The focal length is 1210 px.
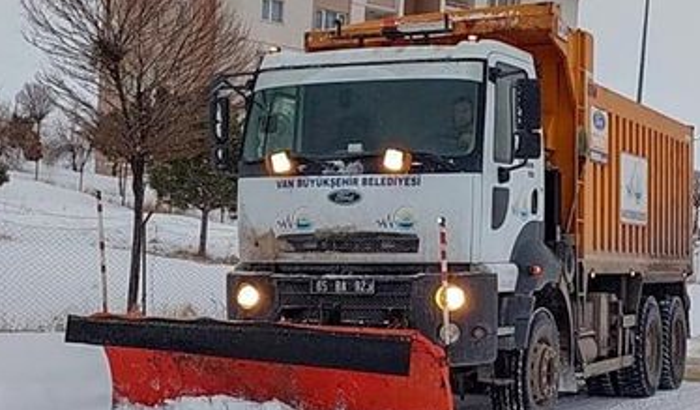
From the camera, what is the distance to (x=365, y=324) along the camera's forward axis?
8.54m

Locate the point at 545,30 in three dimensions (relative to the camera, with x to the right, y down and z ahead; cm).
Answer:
(162, -144, 997)

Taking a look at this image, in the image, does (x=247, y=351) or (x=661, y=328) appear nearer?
(x=247, y=351)

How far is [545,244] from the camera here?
9790mm

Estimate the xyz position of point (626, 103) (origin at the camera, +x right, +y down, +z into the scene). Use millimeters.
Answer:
(2714, -993, 11826)

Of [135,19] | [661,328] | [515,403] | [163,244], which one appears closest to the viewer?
[515,403]

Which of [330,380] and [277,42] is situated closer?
[330,380]

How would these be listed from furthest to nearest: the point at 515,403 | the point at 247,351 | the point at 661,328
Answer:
the point at 661,328 → the point at 515,403 → the point at 247,351

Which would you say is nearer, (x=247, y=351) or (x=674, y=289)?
(x=247, y=351)

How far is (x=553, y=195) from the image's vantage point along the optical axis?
1014cm

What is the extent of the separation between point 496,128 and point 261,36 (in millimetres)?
41866

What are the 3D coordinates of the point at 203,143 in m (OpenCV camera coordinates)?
(-2.07, -0.87, 17.09)

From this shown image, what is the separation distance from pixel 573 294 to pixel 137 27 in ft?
27.0

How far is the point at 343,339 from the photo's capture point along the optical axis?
745 centimetres

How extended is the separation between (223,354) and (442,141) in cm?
217

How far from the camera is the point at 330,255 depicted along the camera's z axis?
869 centimetres

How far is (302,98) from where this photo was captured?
9187mm

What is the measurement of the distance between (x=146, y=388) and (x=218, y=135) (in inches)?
83.1

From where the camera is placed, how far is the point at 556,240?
10.1 metres

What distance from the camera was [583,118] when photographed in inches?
403

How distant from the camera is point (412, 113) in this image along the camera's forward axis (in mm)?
8765

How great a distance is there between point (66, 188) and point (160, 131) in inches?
1271

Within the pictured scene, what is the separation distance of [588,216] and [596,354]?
4.73 ft
